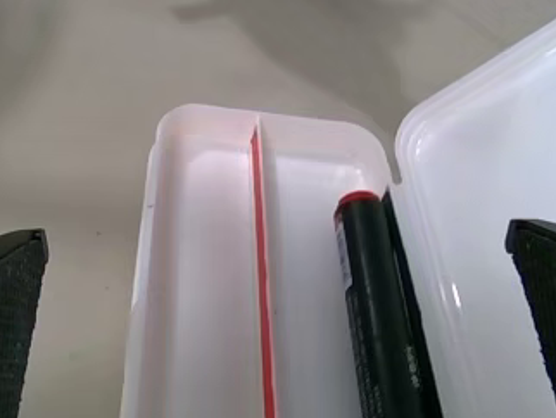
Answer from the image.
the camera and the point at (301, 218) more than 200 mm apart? yep
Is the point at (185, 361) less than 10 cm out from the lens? nope
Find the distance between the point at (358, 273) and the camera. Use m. 0.232 m
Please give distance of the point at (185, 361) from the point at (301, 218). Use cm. 7.6 cm
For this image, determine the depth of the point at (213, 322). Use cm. 22.0 cm
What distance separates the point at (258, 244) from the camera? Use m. 0.242 m
